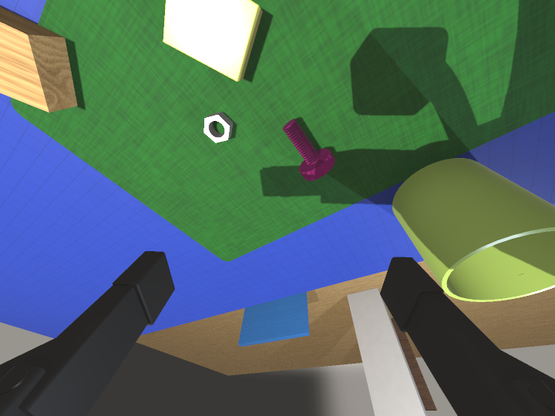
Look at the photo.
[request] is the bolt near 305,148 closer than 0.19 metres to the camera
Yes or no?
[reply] Yes
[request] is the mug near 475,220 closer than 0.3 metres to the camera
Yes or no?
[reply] Yes
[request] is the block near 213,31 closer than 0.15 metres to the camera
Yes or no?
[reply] Yes
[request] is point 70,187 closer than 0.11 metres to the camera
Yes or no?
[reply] No
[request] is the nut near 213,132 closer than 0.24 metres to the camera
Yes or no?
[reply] Yes
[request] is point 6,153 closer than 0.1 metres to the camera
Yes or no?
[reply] No
